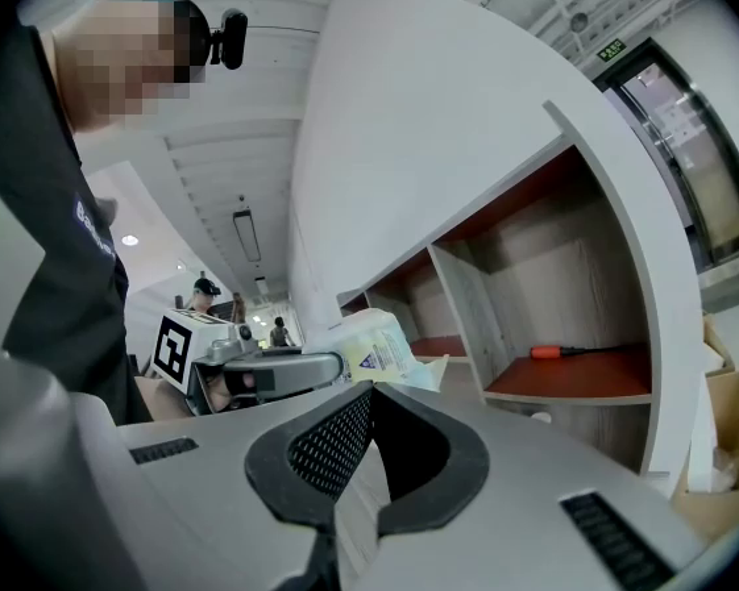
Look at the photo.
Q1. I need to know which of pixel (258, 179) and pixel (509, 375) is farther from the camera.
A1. pixel (258, 179)

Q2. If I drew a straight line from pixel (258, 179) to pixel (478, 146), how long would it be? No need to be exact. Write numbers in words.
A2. two hundred thirty centimetres

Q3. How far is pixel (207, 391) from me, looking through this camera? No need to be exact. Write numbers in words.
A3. fourteen centimetres

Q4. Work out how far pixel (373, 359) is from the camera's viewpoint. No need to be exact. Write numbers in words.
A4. seventeen centimetres

